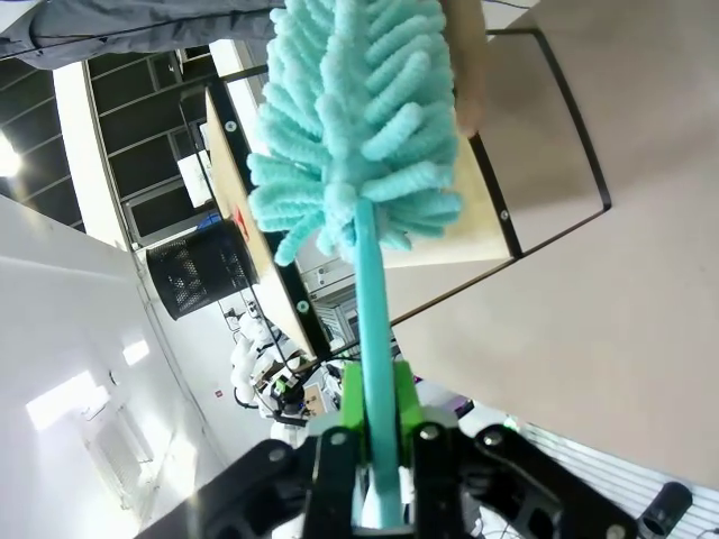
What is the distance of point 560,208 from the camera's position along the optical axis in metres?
0.438

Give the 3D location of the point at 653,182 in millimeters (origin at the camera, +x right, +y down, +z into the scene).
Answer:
(280, -91, 307)

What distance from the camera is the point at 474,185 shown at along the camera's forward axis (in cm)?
32.6

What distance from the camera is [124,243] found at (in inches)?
212.15

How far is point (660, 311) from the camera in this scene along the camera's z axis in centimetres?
35.1

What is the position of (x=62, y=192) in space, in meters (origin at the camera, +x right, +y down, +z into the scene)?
(-4.536, -1.308, 4.896)

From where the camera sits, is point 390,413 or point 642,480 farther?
point 642,480

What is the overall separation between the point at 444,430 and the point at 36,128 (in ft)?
24.309

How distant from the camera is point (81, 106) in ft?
16.440

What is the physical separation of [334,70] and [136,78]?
24.041 feet

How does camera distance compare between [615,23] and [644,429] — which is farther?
[644,429]

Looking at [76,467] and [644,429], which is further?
[76,467]

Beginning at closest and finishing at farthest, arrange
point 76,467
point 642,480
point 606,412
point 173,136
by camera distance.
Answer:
point 606,412
point 642,480
point 76,467
point 173,136

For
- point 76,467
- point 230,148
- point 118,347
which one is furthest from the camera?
point 118,347

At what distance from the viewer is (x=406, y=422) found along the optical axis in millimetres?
125

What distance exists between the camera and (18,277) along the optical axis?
2085 mm

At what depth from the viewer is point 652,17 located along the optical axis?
0.743ft

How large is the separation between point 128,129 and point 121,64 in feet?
4.156

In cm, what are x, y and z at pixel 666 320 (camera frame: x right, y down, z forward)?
(32.9, 4.5, 34.4)

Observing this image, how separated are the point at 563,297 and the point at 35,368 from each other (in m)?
2.772

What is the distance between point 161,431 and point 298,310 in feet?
14.184

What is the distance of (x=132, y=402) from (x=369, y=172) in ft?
13.310

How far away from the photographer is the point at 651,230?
0.331 meters
